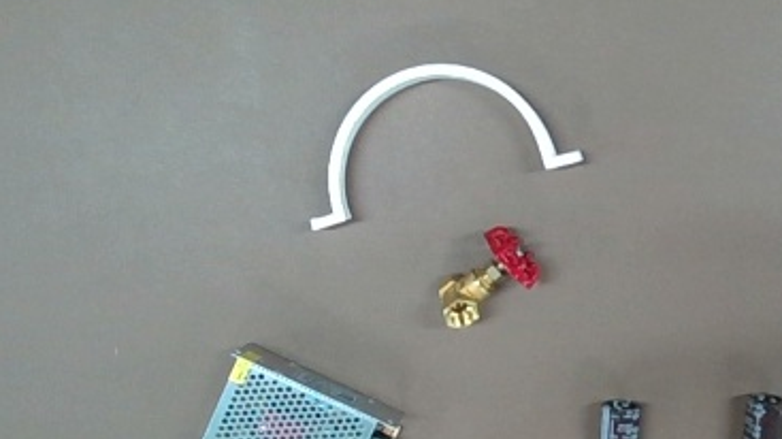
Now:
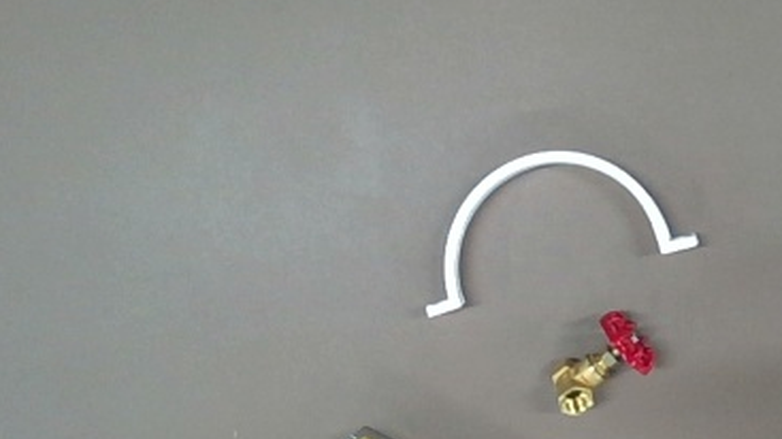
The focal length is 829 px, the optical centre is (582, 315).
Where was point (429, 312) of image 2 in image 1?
[313, 225]
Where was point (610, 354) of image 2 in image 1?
[495, 268]
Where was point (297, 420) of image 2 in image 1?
[179, 336]
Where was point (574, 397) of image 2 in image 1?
[459, 310]
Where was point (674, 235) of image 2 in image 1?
[559, 151]
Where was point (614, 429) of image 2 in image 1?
[499, 342]
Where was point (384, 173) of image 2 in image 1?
[266, 84]
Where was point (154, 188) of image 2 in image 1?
[20, 94]
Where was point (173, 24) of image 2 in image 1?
out of view
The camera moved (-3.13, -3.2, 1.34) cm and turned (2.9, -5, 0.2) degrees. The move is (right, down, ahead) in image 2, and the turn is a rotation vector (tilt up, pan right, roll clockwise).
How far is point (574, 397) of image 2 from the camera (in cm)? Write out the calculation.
In image 1: (459, 310)
Lens distortion: small
With the camera's turn undone = (459, 310) rotated by (-2.9, 5, -0.2) degrees = (532, 352)
Disparity in y = 352 - 397 = -45 px
Pixels from centre = 352 - 315 = 37 px
Depth = (focal length × move down - pixels from centre × move ahead) / disparity = (829 × (-3.2) - 37 × 1.34) / (-45) = (-2652.8 - 49.58) / (-45) = -2702.38 / (-45) = 60.1 cm
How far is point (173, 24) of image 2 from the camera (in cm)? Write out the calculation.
In image 1: out of view, so can't triangulate
Estimated depth ≈ 59.8 cm
